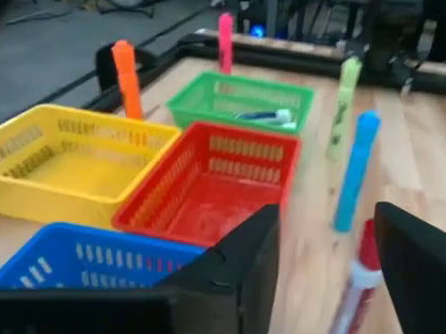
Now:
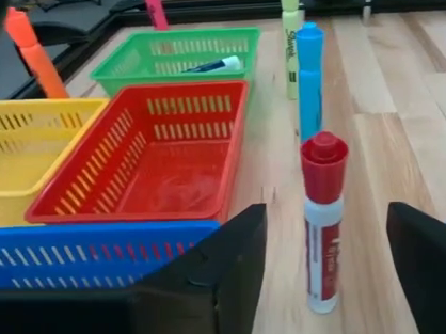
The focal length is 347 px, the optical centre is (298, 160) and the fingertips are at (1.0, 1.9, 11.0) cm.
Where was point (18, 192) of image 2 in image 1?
[106, 199]
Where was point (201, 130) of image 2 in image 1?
[249, 171]
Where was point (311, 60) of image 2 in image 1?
[367, 140]
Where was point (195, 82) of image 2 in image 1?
[257, 131]
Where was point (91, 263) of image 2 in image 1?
[144, 270]
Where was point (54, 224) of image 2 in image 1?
[129, 233]
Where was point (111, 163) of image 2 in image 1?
[172, 186]
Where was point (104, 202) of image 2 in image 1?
[161, 220]
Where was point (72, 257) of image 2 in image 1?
[131, 263]
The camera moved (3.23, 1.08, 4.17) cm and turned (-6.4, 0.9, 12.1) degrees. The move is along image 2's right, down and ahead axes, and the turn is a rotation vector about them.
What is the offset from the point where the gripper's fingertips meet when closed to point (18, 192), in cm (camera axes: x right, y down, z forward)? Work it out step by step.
In image 1: (106, 199)
Lens distortion: small
Corrected for the turn = (106, 199) rotated by (6.4, -0.9, -12.1) degrees = (110, 200)
Disparity in x = 110 − 18 = 92 px
Pixels from centre = 110 − 298 = -188 px
Depth = (focal length × move right − pixels from centre × move ahead) / disparity = (347 × 3.23 − (-188) × 4.17) / 92 = (1120.81 − (-783.96)) / 92 = 1904.77 / 92 = 20.7 cm
Right of the camera ≈ -17.0 cm
Down from the camera ≈ 2.0 cm
Offset = (right, down, depth) − fingertips = (-17.0, 2.0, 20.7) − (1.0, 1.9, 11.0) = (-18.0, 0.1, 9.7) cm
Would closing now pinch that exact spot? no
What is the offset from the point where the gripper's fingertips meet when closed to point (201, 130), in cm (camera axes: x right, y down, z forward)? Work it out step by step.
In image 1: (249, 171)
Lens distortion: small
Corrected for the turn = (249, 171) rotated by (6.4, -0.9, -12.1) degrees = (243, 143)
Disparity in x = 243 − 201 = 42 px
Pixels from centre = 243 − 298 = -55 px
Depth = (focal length × move right − pixels from centre × move ahead) / disparity = (347 × 3.23 − (-55) × 4.17) / 42 = (1120.81 − (-229.35)) / 42 = 1350.16 / 42 = 32.1 cm
Right of the camera = (x − centre x) × depth / focal length = (201 − 298) × 32.1 / 347 = -9.0 cm
Down from the camera = (y − centre y) × depth / focal length = (130 − 160) × 32.1 / 347 = -2.8 cm
Offset = (right, down, depth) − fingertips = (-9.0, -2.8, 32.1) − (1.0, 1.9, 11.0) = (-10.0, -4.7, 21.1) cm
Would closing now pinch that exact spot? no
